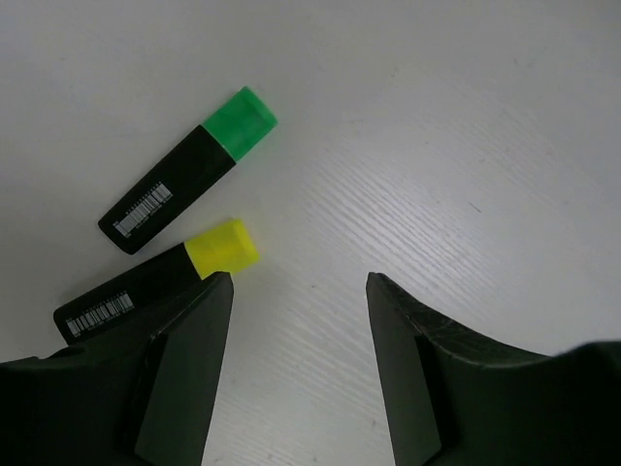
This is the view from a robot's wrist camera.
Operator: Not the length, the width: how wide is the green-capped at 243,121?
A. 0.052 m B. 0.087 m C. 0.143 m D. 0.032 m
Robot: D.
